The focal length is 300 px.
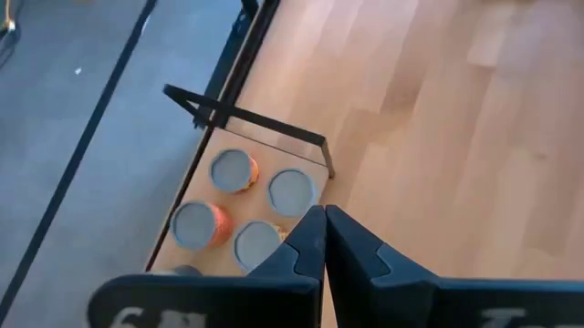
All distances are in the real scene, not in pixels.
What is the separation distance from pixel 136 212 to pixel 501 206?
1.502 metres

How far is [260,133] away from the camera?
0.498 metres

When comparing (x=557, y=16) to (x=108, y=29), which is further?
(x=108, y=29)

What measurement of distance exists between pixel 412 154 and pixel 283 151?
19.5cm

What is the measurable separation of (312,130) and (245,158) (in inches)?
5.17

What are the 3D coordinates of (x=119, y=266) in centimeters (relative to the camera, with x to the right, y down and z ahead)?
(-83.8, 47.9, 140.7)

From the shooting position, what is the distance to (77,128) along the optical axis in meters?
1.644

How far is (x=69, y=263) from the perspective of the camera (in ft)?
4.821

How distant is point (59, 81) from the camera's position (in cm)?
174.4

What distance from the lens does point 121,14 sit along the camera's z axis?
176.3 cm

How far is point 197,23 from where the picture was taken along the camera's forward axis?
5.360 feet

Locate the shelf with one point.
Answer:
[273,135]

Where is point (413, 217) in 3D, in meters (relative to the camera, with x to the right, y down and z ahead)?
(0.172, 0.073, 0.425)

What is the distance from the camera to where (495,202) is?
0.407m

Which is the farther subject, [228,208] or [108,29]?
[108,29]

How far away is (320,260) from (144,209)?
157.6 cm

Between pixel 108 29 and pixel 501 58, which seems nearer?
pixel 501 58

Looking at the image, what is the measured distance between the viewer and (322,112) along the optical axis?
487 mm
